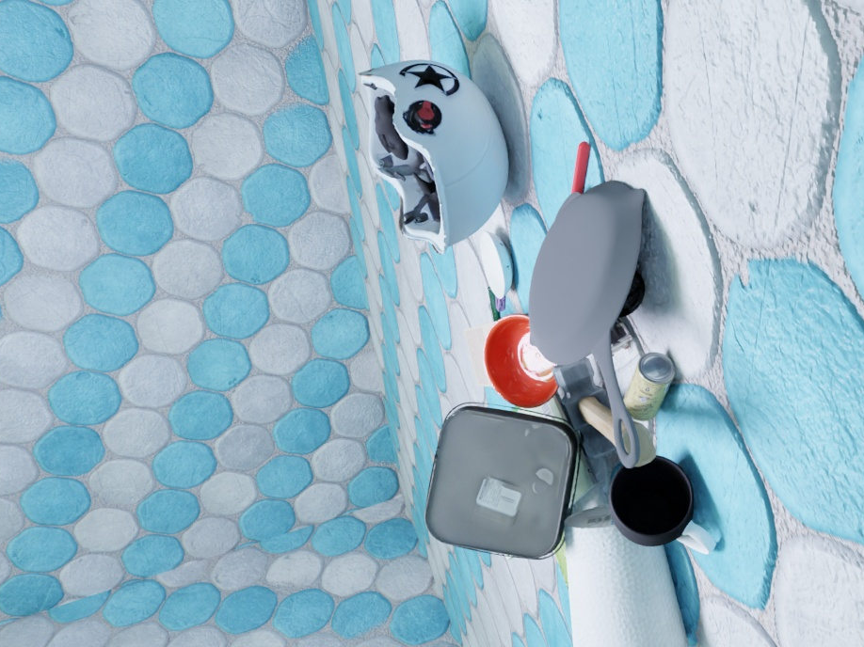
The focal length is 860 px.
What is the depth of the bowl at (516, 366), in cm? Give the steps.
Edge pixels: (496, 321), (541, 405)
True span ≈ 13.0 cm
Apparent span = √((541 - 496)² + (405 - 321)²) = 95 px
Depth = focal length · true span / apparent span = 860 · 13.0 / 95 = 117.7 cm
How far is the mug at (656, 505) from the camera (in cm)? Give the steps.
Edge pixels: (615, 473), (713, 549)
True span ≈ 12.7 cm
Apparent span = √((713 - 615)² + (549 - 473)²) = 124 px
Depth = focal length · true span / apparent span = 860 · 12.7 / 124 = 88.1 cm
